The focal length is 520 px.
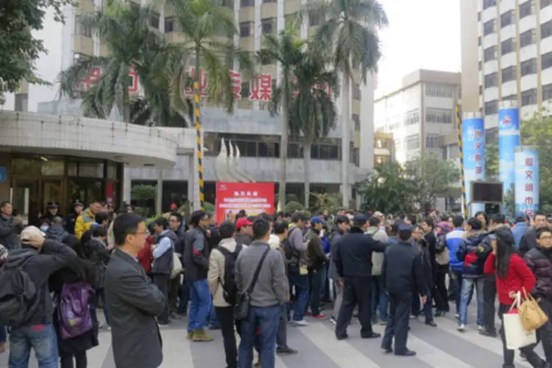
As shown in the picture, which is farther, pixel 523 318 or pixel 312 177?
pixel 312 177

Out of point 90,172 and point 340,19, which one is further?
point 340,19

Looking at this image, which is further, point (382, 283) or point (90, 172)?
point (90, 172)

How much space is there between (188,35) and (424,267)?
1650 cm

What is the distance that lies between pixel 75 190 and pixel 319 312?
31.2ft

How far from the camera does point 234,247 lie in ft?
19.0

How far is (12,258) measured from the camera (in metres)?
4.14

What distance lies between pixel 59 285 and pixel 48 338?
17.9 inches

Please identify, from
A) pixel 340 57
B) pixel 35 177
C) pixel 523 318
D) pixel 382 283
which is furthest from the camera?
pixel 340 57

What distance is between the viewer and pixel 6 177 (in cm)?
1403

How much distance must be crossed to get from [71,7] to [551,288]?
34.8 m

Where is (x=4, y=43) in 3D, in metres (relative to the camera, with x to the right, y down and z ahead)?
(-5.43, -2.82, 10.37)

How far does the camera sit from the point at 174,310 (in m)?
8.90

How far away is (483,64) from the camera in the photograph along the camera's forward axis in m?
53.1

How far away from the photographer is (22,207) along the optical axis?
1484 cm

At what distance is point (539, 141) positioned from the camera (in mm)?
29328

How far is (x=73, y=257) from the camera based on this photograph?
4406 millimetres

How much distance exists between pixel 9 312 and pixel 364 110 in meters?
41.5

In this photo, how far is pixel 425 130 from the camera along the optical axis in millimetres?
63406

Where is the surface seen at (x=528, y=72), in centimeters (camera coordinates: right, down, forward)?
(2309, -1021, 4744)

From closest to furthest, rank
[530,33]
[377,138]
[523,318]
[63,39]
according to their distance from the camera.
[523,318] < [63,39] < [530,33] < [377,138]

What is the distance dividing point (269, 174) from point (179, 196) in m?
6.78

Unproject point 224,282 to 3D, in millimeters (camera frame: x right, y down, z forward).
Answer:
(-559, 1067, 5582)
